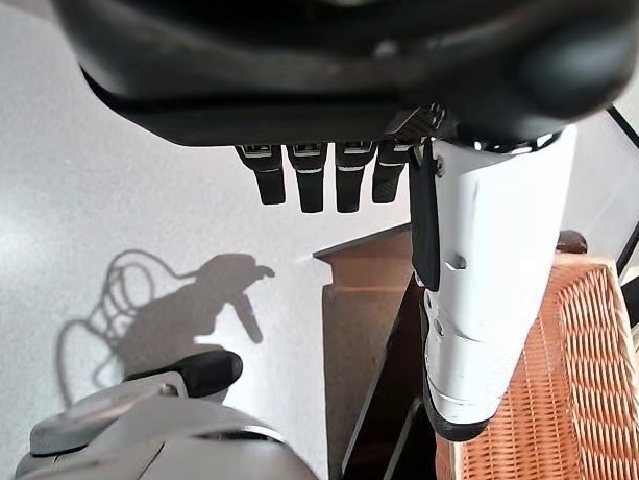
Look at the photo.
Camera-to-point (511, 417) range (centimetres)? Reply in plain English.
Point (511, 417) appears at a camera distance of 32.7 centimetres.
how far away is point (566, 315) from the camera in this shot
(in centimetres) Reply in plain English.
Point (566, 315) appears at a camera distance of 39.0 centimetres.
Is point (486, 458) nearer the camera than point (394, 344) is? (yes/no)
Yes.
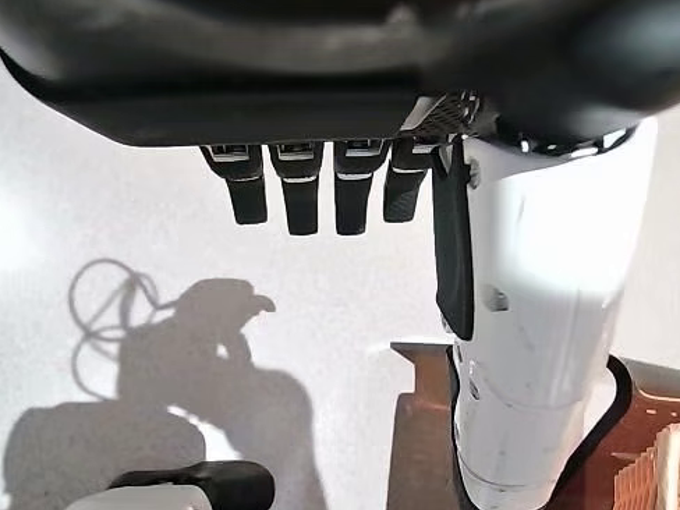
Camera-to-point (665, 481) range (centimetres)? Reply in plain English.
Point (665, 481) appears at a camera distance of 22.5 centimetres.
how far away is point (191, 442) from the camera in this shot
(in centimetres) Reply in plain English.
Point (191, 442) appears at a camera distance of 50.0 centimetres.
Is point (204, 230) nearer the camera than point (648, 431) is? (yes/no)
No.
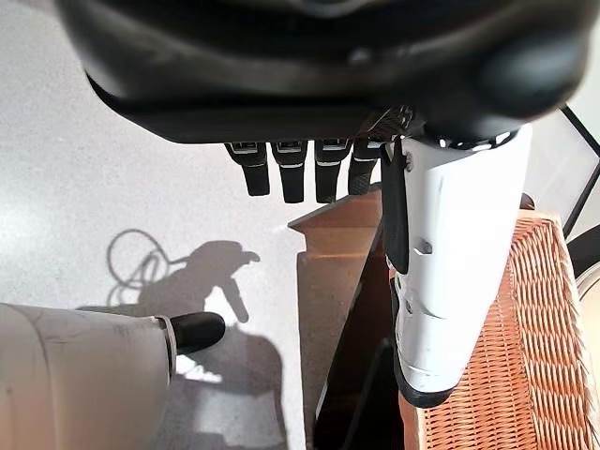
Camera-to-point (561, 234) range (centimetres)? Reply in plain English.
Point (561, 234) appears at a camera distance of 35.0 centimetres.
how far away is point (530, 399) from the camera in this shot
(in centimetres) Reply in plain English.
Point (530, 399) appears at a camera distance of 34.5 centimetres.
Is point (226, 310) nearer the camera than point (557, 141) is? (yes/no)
Yes.
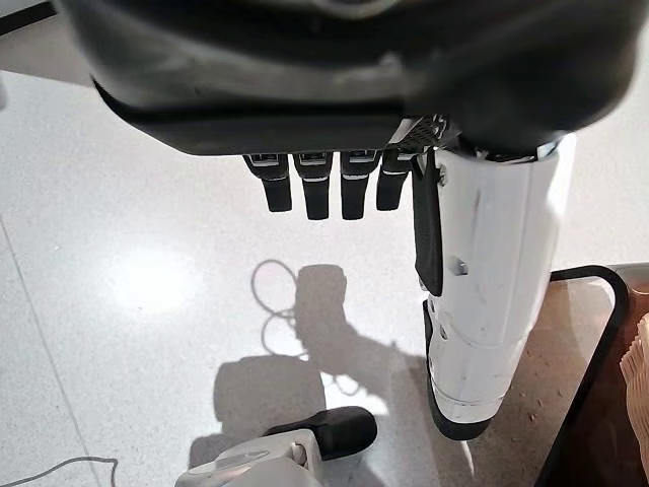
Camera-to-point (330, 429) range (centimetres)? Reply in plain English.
Point (330, 429) appears at a camera distance of 45.9 centimetres.
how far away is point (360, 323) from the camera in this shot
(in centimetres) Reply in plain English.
Point (360, 323) appears at a camera distance of 56.4 centimetres.
